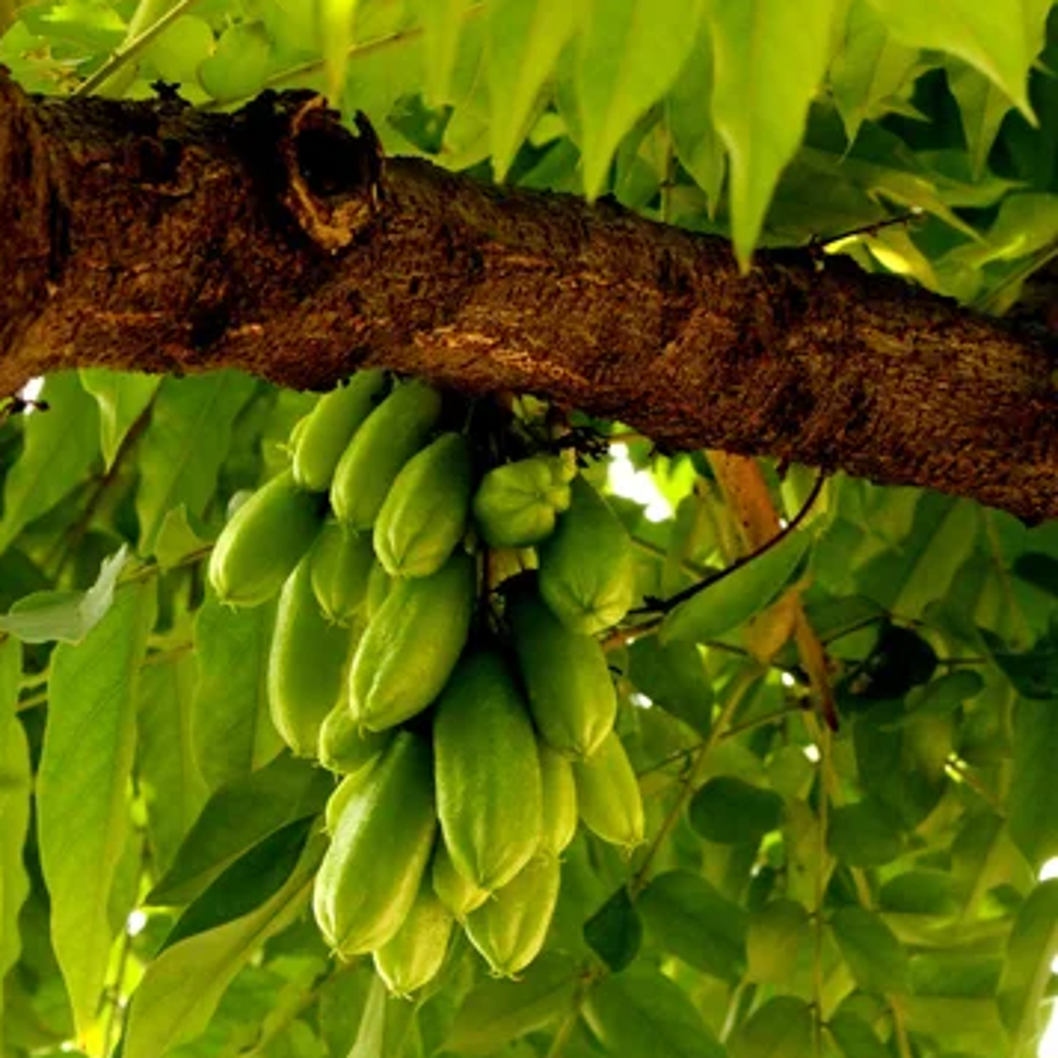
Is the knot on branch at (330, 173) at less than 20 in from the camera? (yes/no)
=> No
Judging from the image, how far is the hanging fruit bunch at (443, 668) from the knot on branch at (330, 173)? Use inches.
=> Approx. 5.5 in
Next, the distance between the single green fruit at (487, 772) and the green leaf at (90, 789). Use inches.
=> Approx. 5.4 in
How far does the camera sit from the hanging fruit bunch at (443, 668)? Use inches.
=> Approx. 32.8 in
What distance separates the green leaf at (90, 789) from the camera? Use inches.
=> Approx. 35.2 in
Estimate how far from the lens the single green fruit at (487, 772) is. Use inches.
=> Approx. 31.9 in
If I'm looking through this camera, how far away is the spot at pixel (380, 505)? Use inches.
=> Approx. 33.3 in
